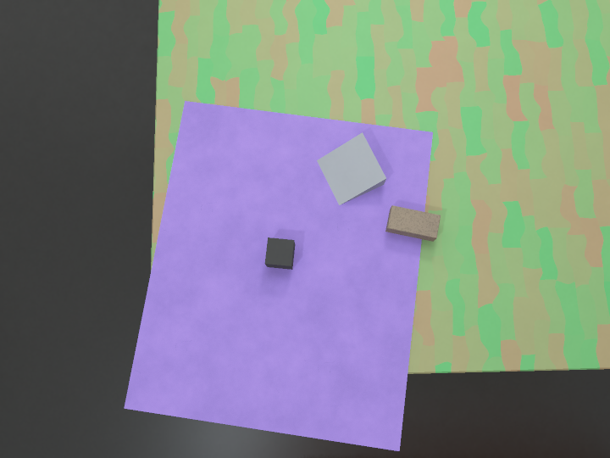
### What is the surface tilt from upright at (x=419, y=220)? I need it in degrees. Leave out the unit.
90

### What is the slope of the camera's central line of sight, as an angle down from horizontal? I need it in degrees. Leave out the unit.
79

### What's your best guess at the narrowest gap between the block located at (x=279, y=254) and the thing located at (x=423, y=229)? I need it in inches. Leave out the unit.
5.1

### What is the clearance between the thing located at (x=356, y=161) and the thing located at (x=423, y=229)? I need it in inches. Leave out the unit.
1.4

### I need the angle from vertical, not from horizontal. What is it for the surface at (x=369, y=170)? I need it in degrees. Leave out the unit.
66

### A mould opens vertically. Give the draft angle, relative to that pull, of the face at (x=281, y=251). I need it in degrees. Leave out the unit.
90

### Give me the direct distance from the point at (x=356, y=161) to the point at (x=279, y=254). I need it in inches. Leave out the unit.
6.8

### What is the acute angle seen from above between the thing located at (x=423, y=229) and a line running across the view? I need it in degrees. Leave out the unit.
12

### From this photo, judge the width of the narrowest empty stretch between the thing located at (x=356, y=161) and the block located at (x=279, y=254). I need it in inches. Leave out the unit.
3.3

